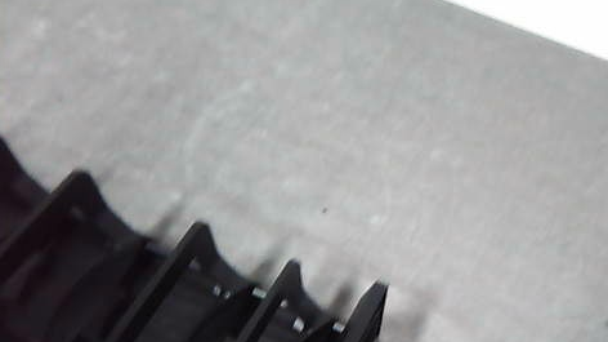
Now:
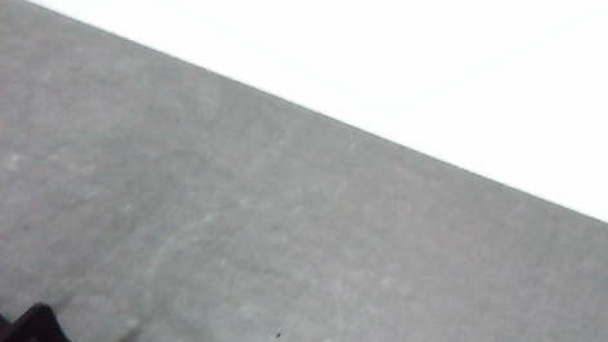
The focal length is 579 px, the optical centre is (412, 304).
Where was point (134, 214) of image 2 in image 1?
[168, 84]
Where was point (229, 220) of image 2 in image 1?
[267, 88]
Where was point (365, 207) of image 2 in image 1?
[411, 72]
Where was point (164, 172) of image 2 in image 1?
[196, 37]
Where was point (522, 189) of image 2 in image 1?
[586, 49]
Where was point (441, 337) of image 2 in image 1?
[495, 212]
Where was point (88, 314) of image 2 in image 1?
[130, 188]
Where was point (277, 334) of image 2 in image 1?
[323, 210]
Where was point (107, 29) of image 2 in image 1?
out of view
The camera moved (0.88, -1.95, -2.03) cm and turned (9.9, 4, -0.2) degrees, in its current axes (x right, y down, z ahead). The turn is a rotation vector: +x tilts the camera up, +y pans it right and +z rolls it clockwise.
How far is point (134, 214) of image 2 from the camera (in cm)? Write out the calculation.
Match in image 1: (168, 84)
Lens distortion: small
Corrected for the turn = (168, 84) rotated by (-9.9, -4, 0.2) degrees = (133, 187)
Parallax in y = 187 − 214 = -27 px
Pixels from centre = 187 − 304 = -117 px
Depth = (focal length × move down − pixels from centre × move ahead) / parallax = (579 × (-1.95) − (-117) × (-2.03)) / (-27) = (-1129.05 − 237.51) / (-27) = -1366.56 / (-27) = 50.6 cm
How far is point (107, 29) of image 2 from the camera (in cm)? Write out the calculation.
Match in image 1: out of view, so can't triangulate
Estimated depth ≈ 66.4 cm
